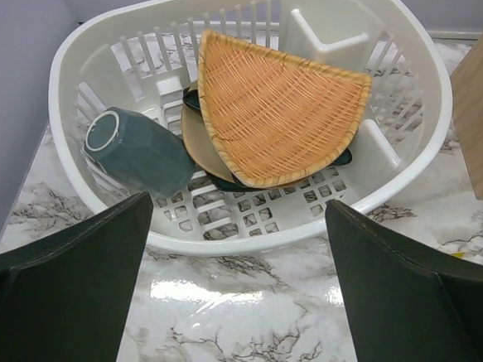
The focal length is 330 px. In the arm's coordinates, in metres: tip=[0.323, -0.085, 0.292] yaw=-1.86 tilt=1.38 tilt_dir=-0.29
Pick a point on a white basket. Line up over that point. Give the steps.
White basket: at (342, 20)
Spot straight below the gripper: (245, 292)
Offset right in the picture ≈ 0.137 m
Offset up in the picture ≈ 0.335 m
Picture right, in the arm's axes = (cos(yaw), sin(yaw)) = (cos(-1.86), sin(-1.86)) = (-0.285, -0.958)
Picture up, in the arm's axes = (-sin(yaw), cos(yaw)) = (0.958, -0.285)
Move = offset right × picture right + offset up × picture up = 0.137 × (-0.285, -0.958) + 0.335 × (0.958, -0.285) = (0.282, -0.227) m
New position = tip + move = (0.323, -0.085) + (0.282, -0.227) = (0.605, -0.312) m
Length of the move = √(0.282² + (-0.227)²) = 0.362 m
Lined up before the move (within 0.02 m)? 0.362 ≥ 0.02, so no
